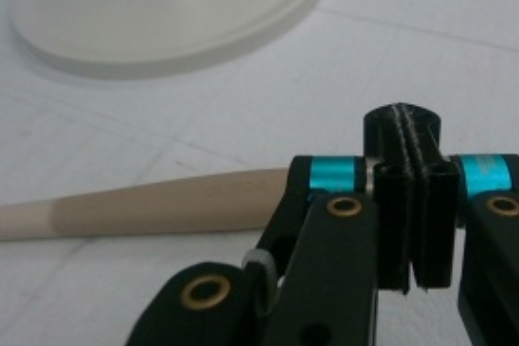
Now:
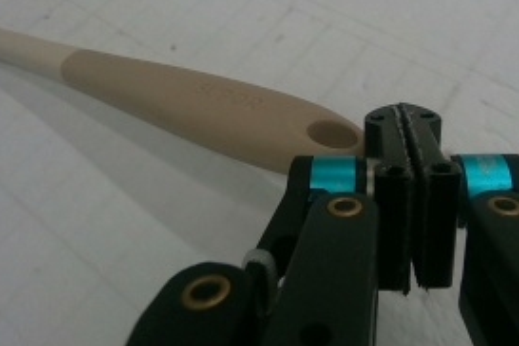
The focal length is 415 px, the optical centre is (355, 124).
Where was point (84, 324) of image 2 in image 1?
out of view
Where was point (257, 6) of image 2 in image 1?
[13, 111]
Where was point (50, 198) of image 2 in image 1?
out of view
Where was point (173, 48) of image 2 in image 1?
out of view
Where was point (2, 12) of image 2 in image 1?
out of view
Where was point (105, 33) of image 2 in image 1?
out of view
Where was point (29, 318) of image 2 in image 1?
out of view
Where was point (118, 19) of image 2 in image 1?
out of view
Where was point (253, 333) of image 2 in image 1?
on the gripper
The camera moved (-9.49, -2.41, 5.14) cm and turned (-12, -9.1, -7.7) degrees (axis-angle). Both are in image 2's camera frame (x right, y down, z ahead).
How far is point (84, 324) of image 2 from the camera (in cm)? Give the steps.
In image 1: out of view, so can't triangulate
Depth ~ 11.8 cm
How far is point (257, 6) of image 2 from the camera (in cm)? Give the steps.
In image 1: (13, 111)
Lens distortion: small
With the camera's turn undone = (13, 111) rotated by (12, 9.1, 7.7) degrees = (111, -11)
Parallax in x = 111 - 257 = -146 px
Pixels from centre = 111 - 355 = -244 px
Depth = (focal length * move right - pixels from centre * move ahead) / parallax = (415 * (-9.49) - (-244) * 5.14) / (-146) = (-3938.35 - (-1254.16)) / (-146) = -2684.19 / (-146) = 18.4 cm
